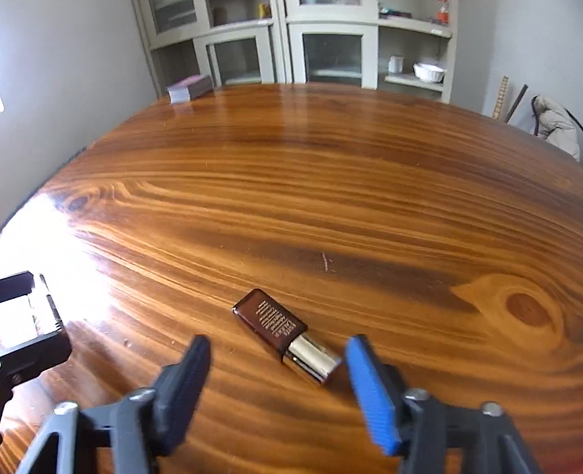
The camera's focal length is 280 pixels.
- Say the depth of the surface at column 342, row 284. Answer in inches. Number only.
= 6.5
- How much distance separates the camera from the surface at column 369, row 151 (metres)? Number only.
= 0.282
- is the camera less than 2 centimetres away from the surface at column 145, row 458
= No
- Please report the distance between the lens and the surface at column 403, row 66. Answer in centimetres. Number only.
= 128.1
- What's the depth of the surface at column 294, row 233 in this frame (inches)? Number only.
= 7.8
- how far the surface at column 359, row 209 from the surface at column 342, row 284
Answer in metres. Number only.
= 0.074
